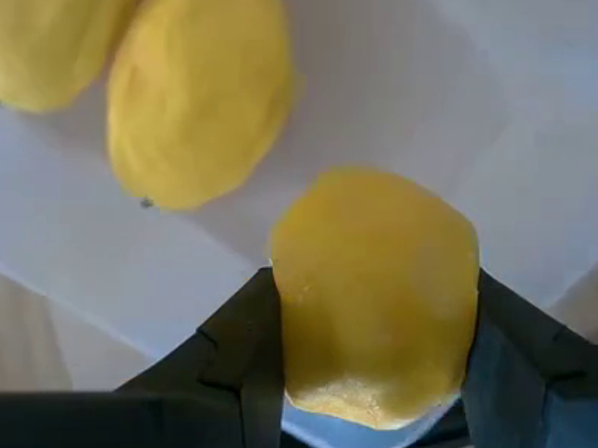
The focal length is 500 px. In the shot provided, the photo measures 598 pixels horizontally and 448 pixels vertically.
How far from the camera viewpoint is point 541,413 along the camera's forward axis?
0.061 meters

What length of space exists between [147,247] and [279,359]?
10.8cm

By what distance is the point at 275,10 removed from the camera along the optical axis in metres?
0.121

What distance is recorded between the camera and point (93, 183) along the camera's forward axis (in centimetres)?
16.8

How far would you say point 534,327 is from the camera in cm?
7.4

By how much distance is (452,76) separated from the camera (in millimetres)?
170

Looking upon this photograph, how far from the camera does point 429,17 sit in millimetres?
161

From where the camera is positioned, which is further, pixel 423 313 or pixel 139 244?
pixel 139 244

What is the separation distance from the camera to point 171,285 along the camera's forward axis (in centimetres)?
18.8

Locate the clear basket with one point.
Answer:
(472, 65)

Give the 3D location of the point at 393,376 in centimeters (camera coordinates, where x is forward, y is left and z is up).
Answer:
(8.5, -1.6, -2.6)

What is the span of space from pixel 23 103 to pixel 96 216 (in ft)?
0.187

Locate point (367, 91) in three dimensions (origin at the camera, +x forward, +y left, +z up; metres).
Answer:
(0.168, -0.023, 0.045)

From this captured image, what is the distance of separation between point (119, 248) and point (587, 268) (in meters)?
0.193

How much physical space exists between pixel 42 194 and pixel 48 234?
0.015 metres

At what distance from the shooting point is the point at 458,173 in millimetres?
185

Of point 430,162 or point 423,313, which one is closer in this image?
point 423,313
